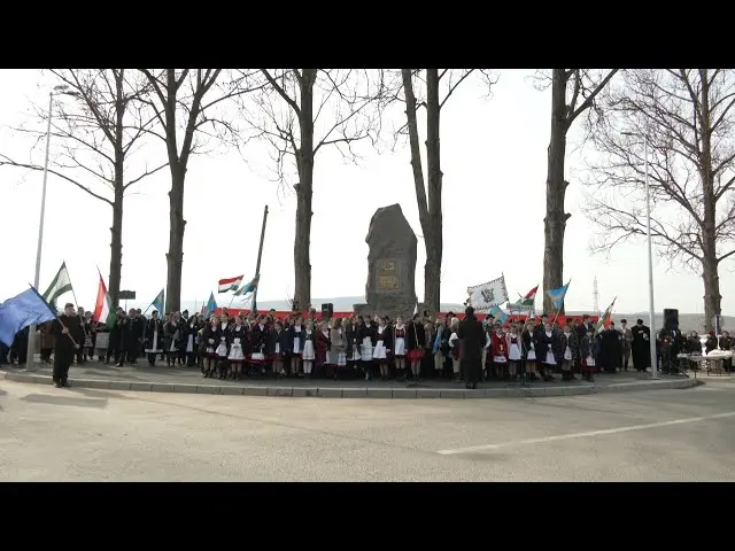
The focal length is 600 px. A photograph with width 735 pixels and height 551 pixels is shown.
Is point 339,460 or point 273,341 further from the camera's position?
point 273,341

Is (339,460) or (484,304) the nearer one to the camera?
(339,460)

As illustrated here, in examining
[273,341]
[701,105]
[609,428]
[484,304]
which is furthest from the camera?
[701,105]

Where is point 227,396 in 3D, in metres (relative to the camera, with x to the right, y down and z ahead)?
(-3.11, 2.70, 13.38)

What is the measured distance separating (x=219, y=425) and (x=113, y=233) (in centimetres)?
2064

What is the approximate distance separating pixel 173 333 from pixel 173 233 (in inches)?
263

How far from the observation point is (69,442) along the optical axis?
7703 millimetres

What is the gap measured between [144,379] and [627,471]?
40.1ft

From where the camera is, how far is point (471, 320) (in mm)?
14086

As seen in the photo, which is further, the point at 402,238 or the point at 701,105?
the point at 701,105

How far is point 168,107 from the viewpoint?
80.7 feet

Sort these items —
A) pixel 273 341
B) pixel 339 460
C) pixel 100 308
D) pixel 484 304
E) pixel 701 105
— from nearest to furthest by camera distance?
1. pixel 339 460
2. pixel 273 341
3. pixel 100 308
4. pixel 484 304
5. pixel 701 105

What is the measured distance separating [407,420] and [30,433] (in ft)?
18.3

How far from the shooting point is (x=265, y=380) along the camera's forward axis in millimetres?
15703

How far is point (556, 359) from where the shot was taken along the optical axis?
16422 millimetres

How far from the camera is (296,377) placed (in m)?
16.3

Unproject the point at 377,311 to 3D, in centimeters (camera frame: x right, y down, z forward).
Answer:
(35, 130, 2158)

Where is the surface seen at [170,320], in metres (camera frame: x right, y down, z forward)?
(-6.32, 1.46, 19.25)

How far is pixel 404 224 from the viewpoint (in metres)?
22.0

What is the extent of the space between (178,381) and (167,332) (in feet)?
14.4

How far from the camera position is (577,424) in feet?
32.2

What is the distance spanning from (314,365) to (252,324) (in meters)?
2.07

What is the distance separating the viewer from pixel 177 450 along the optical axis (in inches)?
287
